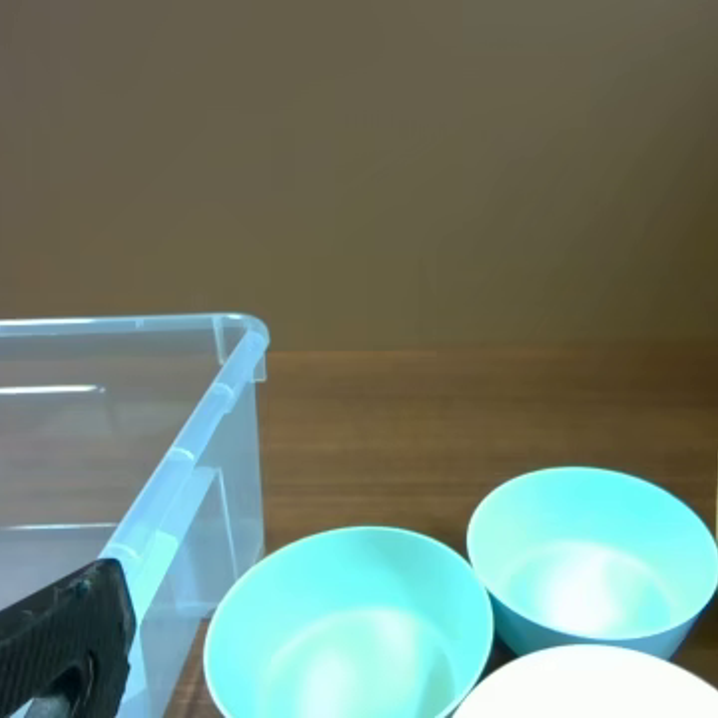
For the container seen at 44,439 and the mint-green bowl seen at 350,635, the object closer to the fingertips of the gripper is the mint-green bowl.
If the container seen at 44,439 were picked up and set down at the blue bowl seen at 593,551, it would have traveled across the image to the right.
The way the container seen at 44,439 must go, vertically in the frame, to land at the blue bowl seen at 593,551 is down.
